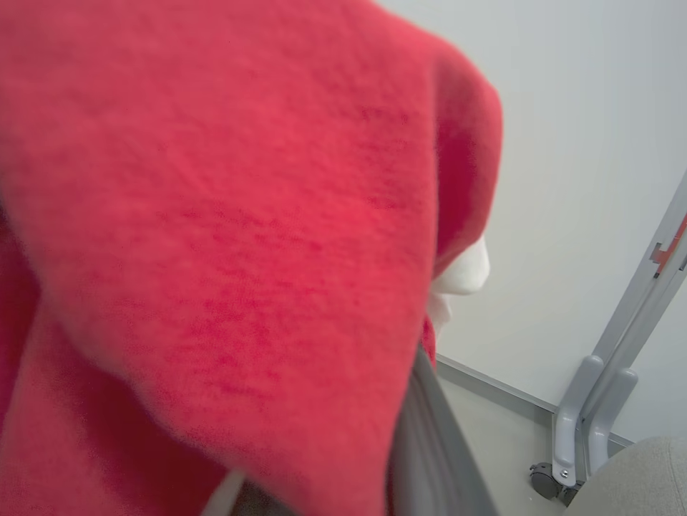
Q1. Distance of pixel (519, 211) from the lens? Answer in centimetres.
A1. 73.2

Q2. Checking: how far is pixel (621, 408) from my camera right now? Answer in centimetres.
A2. 71.8

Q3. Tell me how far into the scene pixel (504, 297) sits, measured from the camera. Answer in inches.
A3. 31.2

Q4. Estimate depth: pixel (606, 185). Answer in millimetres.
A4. 647

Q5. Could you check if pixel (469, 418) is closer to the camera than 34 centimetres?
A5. Nope

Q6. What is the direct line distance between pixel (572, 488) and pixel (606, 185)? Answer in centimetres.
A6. 57.1

